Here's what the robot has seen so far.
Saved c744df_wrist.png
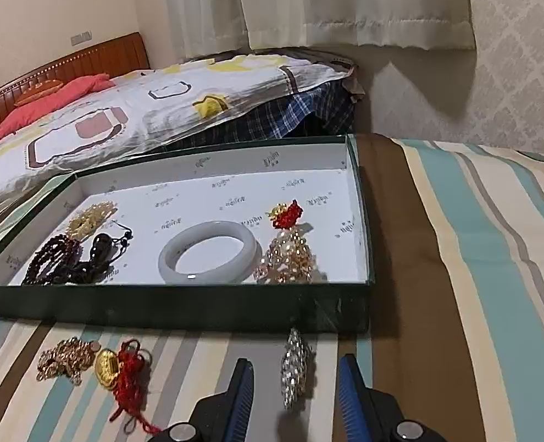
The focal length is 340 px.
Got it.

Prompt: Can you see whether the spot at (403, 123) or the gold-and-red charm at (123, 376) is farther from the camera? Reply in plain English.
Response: That's the spot at (403, 123).

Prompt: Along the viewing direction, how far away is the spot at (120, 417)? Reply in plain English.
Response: 13.2 centimeters.

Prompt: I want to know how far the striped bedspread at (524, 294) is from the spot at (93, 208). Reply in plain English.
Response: Somewhere around 37.0 centimeters.

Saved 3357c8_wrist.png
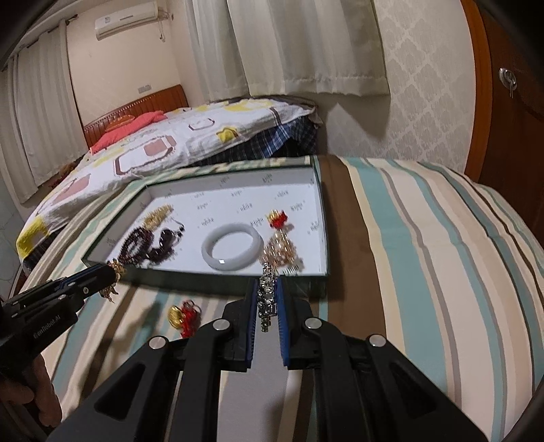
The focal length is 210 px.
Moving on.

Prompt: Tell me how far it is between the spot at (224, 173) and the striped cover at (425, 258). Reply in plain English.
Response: Around 31.5 centimeters.

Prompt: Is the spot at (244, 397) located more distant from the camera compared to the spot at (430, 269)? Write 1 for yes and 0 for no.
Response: 0

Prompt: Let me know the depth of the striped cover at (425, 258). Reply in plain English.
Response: Looks like 17.9 centimeters.

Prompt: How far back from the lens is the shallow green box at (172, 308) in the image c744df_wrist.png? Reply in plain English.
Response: Approximately 16.6 centimeters.

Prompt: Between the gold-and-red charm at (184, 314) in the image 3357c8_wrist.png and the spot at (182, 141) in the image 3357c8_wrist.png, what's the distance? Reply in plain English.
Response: Looks like 72.5 centimeters.

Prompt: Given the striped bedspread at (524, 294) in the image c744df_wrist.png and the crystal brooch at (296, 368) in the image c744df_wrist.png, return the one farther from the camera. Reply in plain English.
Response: It would be the striped bedspread.

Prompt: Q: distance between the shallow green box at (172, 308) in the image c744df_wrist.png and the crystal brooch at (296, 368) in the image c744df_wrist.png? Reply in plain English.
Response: About 7.2 centimeters apart.

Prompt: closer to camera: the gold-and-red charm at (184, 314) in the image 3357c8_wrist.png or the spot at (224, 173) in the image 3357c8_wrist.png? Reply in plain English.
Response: It looks like the gold-and-red charm at (184, 314) in the image 3357c8_wrist.png is nearer.

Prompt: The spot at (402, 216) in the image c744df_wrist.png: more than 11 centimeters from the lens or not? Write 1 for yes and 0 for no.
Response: 1

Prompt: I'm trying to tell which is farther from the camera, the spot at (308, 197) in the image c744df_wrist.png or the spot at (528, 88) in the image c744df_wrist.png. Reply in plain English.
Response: Farther: the spot at (528, 88) in the image c744df_wrist.png

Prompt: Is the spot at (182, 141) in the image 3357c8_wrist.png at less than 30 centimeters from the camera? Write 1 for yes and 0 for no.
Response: 0

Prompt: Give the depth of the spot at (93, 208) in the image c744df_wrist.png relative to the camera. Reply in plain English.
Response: Somewhere near 30.9 centimeters.

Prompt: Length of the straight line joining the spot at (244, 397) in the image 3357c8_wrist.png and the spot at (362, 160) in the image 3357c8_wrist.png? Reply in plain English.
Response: About 48.8 centimeters, straight-line.

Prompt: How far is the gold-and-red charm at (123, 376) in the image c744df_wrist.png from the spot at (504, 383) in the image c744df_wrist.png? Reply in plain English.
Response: It's about 18.6 centimeters.

